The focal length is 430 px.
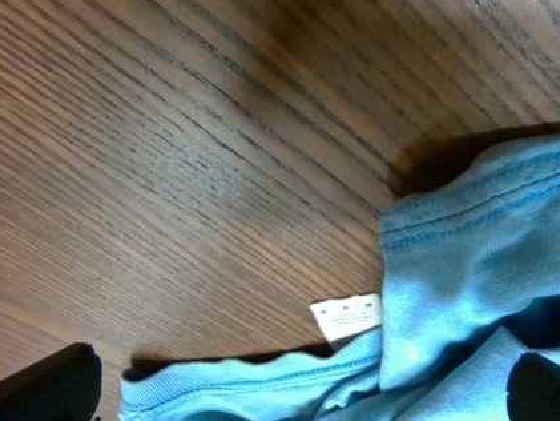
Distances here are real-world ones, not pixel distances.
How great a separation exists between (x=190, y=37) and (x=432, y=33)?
59 millimetres

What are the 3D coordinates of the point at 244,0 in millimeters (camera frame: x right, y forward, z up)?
(-8, 102, 49)

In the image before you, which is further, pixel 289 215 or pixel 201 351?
pixel 201 351

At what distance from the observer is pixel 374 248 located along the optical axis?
0.140 meters

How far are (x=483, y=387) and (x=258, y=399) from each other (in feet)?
0.366

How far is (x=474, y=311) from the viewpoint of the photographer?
11.5 centimetres

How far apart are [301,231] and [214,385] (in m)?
0.103

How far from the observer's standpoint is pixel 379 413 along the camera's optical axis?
0.535 feet

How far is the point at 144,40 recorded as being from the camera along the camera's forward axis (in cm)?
11.3

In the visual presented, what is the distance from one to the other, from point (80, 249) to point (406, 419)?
0.437 ft

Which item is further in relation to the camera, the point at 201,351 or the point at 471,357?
the point at 201,351

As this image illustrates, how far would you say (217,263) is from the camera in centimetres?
15.7

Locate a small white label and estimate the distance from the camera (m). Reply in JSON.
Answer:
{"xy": [345, 317], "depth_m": 0.162}

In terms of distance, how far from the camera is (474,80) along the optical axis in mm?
103

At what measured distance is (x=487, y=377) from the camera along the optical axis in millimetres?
119

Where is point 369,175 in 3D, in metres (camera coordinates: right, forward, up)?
(0.026, 0.124, 0.010)

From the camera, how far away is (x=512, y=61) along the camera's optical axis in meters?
0.099

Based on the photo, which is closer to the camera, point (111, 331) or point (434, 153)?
point (434, 153)
